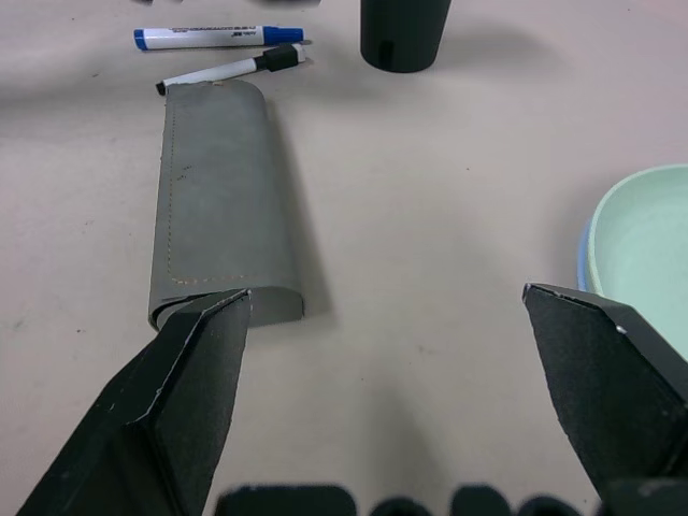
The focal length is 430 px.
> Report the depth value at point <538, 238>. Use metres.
0.204 metres
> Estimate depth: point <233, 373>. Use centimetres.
9.3 centimetres
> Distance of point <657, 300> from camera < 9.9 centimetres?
nope
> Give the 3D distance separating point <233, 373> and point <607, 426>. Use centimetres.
7.2 centimetres
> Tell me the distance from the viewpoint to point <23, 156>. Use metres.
0.234 metres
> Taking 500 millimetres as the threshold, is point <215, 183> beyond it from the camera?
nope
